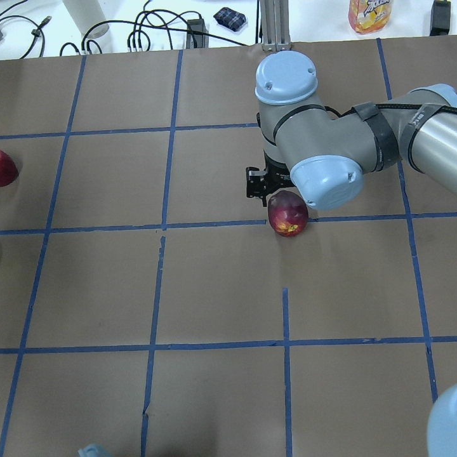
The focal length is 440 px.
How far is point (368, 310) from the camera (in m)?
0.800
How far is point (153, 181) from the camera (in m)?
0.943
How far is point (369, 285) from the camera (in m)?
0.824
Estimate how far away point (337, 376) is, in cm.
75.7
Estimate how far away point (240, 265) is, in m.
0.852
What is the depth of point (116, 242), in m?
0.885
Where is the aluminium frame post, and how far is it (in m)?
(275, 34), 1.025 m
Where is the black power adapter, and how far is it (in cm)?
(440, 24), 115.2 cm
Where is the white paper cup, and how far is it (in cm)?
(86, 14), 116.7 cm
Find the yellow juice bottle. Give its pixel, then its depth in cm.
(365, 16), 114.4 cm
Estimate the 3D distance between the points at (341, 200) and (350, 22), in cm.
83.7
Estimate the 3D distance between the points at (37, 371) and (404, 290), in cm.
67.8
